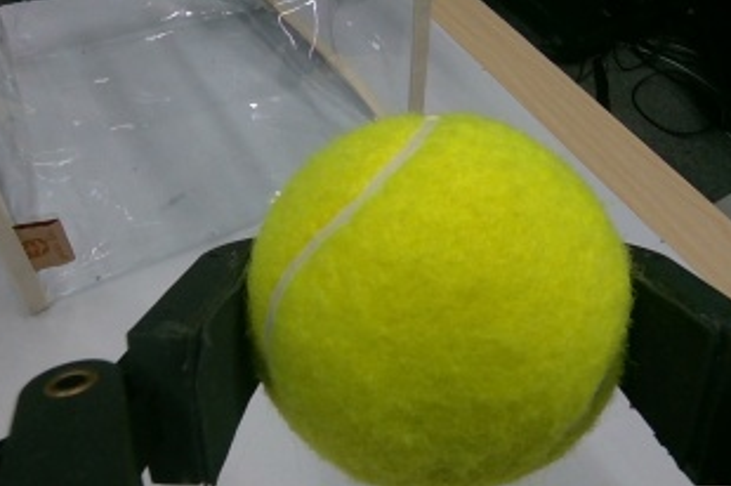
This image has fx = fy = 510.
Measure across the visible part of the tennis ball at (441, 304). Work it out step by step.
Physical span ~ 5.8 cm
Edges: (251, 312), (631, 298)
Apparent span = sqrt((631 - 251)**2 + (312 - 298)**2) = 380 px
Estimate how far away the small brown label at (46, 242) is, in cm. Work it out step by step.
Physical span ~ 1.8 cm
Edges: (27, 251), (66, 234)
Apparent span = sqrt((66 - 27)**2 + (251 - 234)**2) = 43 px
Depth = focal length * physical span / apparent span = 510 * 1.8 / 43 = 21.3 cm
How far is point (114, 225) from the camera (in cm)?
29.5
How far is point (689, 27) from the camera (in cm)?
176.5
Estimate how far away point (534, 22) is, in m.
1.597
